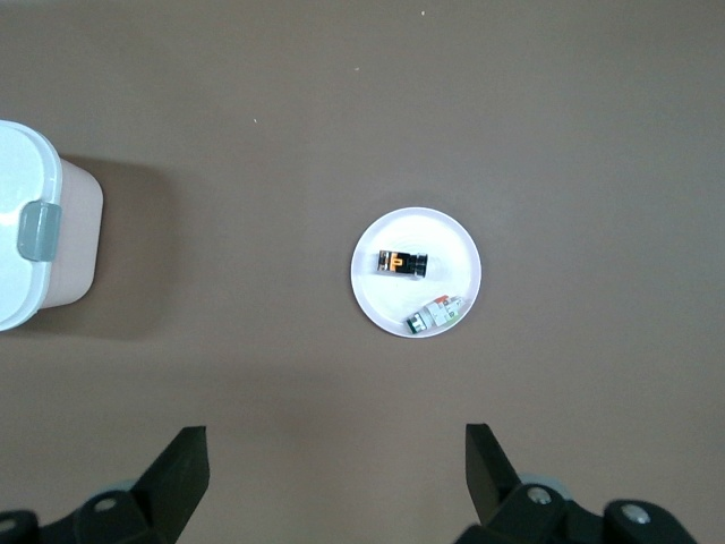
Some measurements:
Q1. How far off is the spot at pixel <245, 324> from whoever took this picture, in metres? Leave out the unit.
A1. 0.639

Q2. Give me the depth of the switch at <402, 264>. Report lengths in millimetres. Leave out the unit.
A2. 604

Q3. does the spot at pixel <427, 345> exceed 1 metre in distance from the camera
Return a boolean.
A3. false

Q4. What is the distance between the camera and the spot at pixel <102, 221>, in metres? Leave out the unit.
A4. 0.641

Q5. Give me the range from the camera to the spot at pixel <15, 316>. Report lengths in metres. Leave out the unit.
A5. 0.487

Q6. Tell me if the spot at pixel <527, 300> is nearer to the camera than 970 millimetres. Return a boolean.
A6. true

